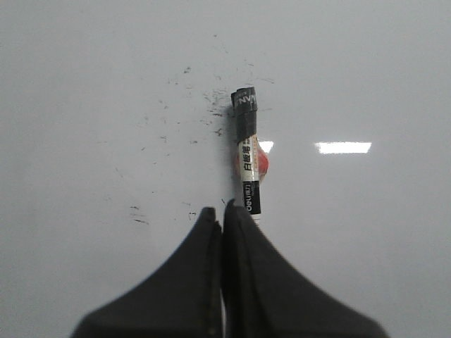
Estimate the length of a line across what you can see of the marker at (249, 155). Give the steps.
Actual size: about 1.6 cm
Endpoints: (239, 157), (258, 155)
Size in pixels = sqrt((258 - 239)^2 + (157 - 155)^2) = 19 px
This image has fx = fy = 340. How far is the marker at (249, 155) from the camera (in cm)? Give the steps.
Depth = focal length * actual size / size in pixels = 340 * 1.6 / 19 = 28.6 cm
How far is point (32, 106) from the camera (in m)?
0.324
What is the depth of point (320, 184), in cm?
31.3
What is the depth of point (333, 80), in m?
0.319
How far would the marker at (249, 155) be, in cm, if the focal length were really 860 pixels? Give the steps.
Depth = focal length * actual size / size in pixels = 860 * 1.6 / 19 = 72.4 cm
